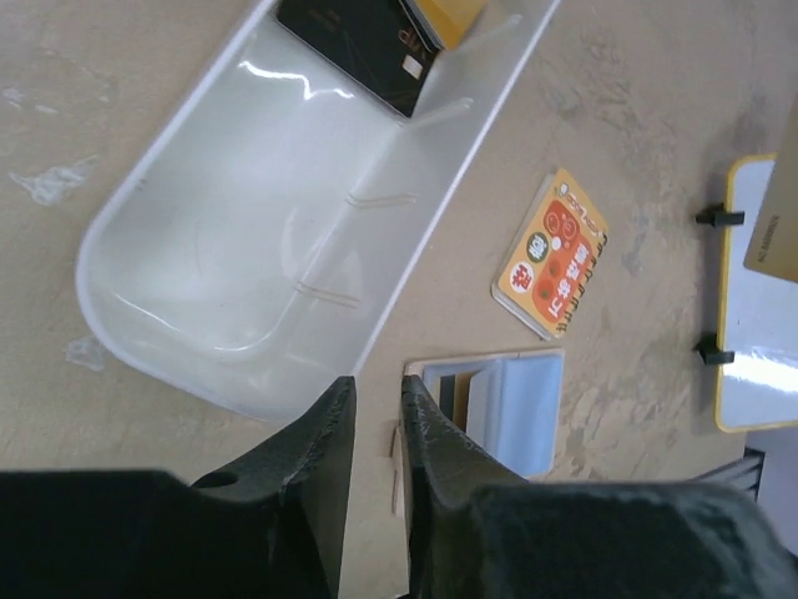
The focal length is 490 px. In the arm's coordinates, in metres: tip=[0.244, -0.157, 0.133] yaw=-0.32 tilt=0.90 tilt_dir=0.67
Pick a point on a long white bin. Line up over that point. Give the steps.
Long white bin: at (245, 265)
Where the gripper would land: (251, 330)
Error right in the image ~ -0.003 m
Error up in the image ~ 0.033 m
Image right, in the arm's axes = (cos(yaw), sin(yaw)) = (cos(-0.32), sin(-0.32)) = (0.949, -0.315)
Image up, in the arm's axes = (-sin(yaw), cos(yaw)) = (0.315, 0.949)
Move = error right * image right + error up * image up = -0.003 * (0.949, -0.315) + 0.033 * (0.315, 0.949) = (0.008, 0.032) m
Target = tip + move = (0.244, -0.157) + (0.008, 0.032) = (0.252, -0.125) m
Length of the move = sqrt(0.008**2 + 0.032**2) = 0.033 m
Lined up before the move (within 0.02 m)? 0.033 >= 0.02, so no
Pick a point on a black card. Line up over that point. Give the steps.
Black card: at (369, 38)
Where the gripper would land: (251, 330)
Error right in the image ~ 0.061 m
Error up in the image ~ 0.150 m
Image right, in the arm's axes = (cos(yaw), sin(yaw)) = (cos(-0.32), sin(-0.32)) = (0.949, -0.315)
Image up, in the arm's axes = (-sin(yaw), cos(yaw)) = (0.315, 0.949)
Move = error right * image right + error up * image up = 0.061 * (0.949, -0.315) + 0.150 * (0.315, 0.949) = (0.105, 0.123) m
Target = tip + move = (0.244, -0.157) + (0.105, 0.123) = (0.349, -0.034) m
Length of the move = sqrt(0.105**2 + 0.123**2) = 0.162 m
Lined up before the move (within 0.02 m)? 0.162 >= 0.02, so no
